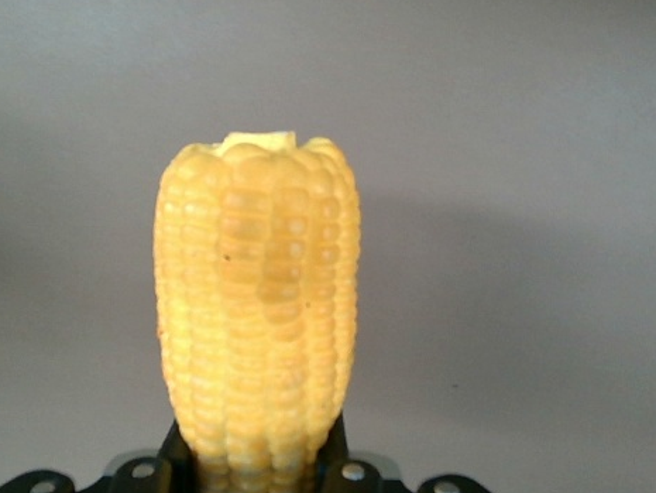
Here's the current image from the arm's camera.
- Do you think the surface at (x=151, y=322) or the surface at (x=171, y=488) is closer to the camera?
= surface at (x=171, y=488)
- How far is the surface at (x=171, y=488) to the surface at (x=342, y=471) (m)?
= 0.037
- Estimate the camera's range to the surface at (x=508, y=110). Answer in m.
= 0.409
- Compare the depth of the surface at (x=256, y=358) and the surface at (x=95, y=421); which is closer to the camera?
= surface at (x=256, y=358)
- how far away is the surface at (x=342, y=471) from the camera in this shot
Answer in m.
= 0.118
